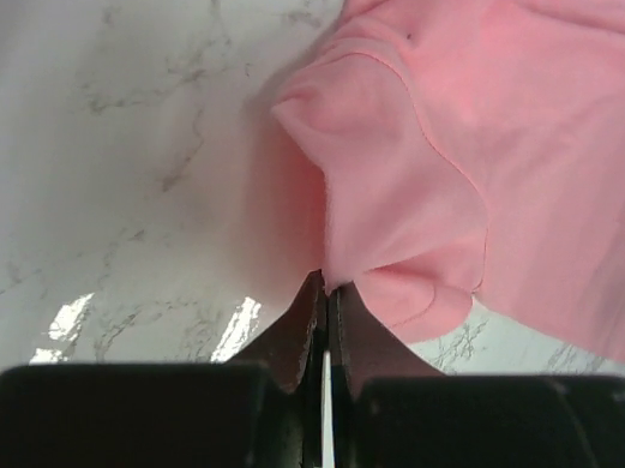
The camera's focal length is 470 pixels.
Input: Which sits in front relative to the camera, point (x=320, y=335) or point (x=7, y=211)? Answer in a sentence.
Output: Of point (x=320, y=335) and point (x=7, y=211), the shallower in depth is point (x=320, y=335).
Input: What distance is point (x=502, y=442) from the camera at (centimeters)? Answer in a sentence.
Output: The estimated depth of point (x=502, y=442) from the camera is 3.0 centimetres.
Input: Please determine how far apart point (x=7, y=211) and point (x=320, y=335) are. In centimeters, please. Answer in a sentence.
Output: Between point (x=7, y=211) and point (x=320, y=335), the distance is 9.6 centimetres.
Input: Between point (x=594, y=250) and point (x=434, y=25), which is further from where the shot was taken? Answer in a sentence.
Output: Between point (x=434, y=25) and point (x=594, y=250), the greater distance from the camera belongs to point (x=594, y=250).
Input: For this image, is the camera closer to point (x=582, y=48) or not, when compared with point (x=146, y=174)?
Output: Nope.
